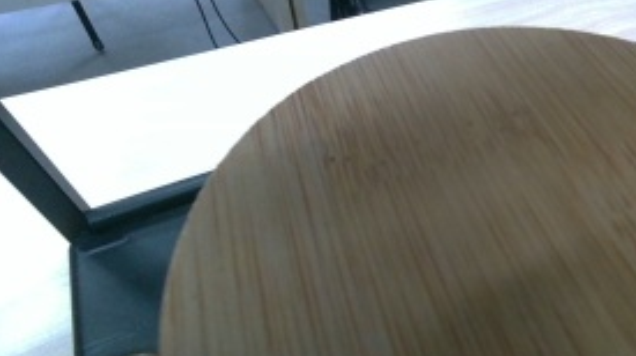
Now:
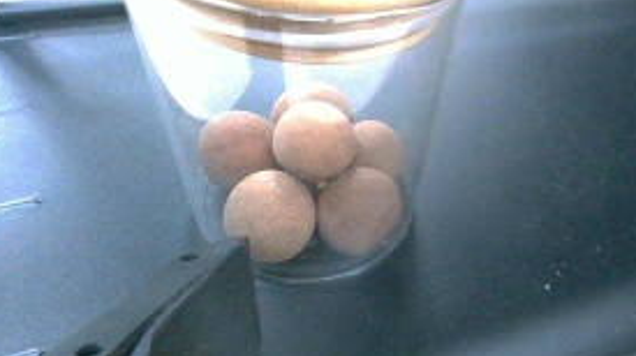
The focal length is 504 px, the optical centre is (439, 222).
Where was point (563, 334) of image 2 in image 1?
out of view
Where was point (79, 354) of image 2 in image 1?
on the gripper
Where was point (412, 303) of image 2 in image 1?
out of view
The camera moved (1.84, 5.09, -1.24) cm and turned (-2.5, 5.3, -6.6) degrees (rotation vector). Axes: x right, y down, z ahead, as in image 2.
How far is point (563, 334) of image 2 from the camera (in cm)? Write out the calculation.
Match in image 1: out of view, so can't triangulate
Estimated depth ≈ 14.2 cm
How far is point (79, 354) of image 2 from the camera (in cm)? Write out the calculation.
Match in image 1: it moves with the camera, so can't triangulate
Estimated depth ≈ 5.8 cm
